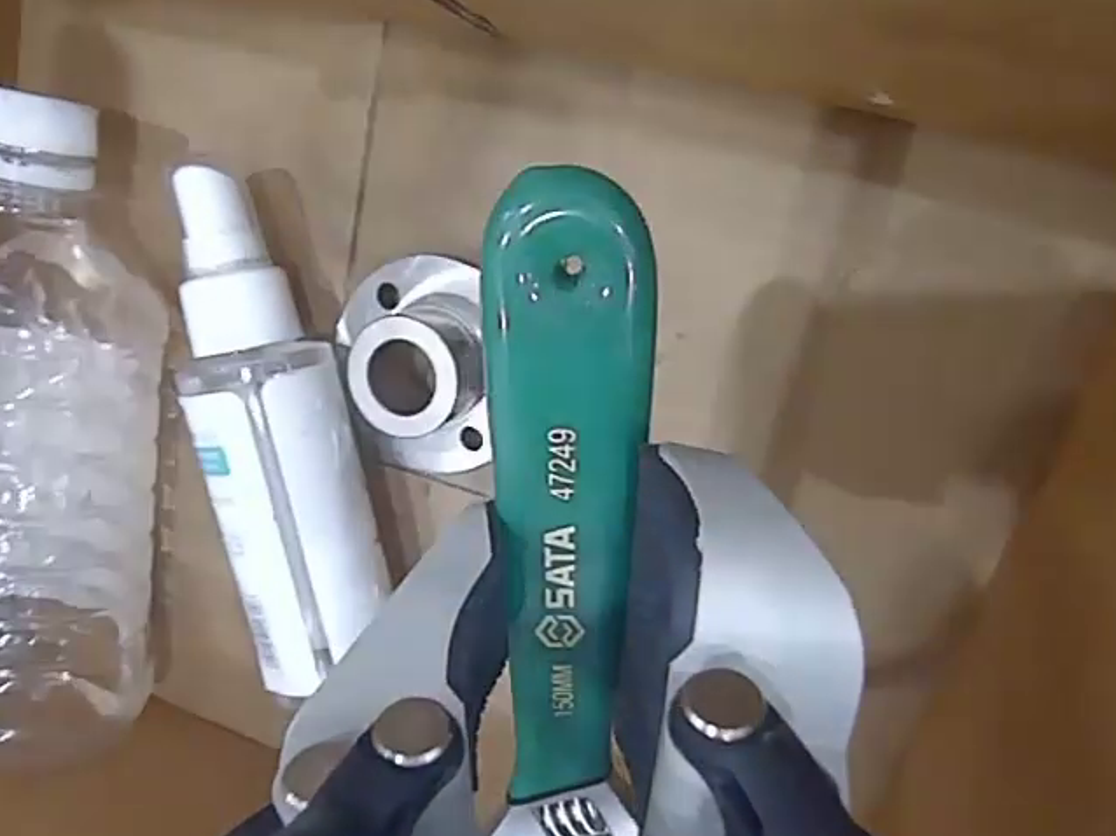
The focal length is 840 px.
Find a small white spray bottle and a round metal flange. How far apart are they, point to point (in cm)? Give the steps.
Small white spray bottle: pixel (263, 396), depth ≈ 20.3 cm
Round metal flange: pixel (410, 331), depth ≈ 19.9 cm
Offset across the image ≈ 3.9 cm
Depth offset = 20.3 − 19.9 = 0.4 cm
Distance = √(offset across the image² + depth offset²) = √(3.9² + 0.4²) = 3.9 cm
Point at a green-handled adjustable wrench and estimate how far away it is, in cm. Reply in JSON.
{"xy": [565, 235], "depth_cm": 9.4}
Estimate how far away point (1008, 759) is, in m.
0.149
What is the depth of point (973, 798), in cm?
15.9
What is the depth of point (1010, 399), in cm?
18.1
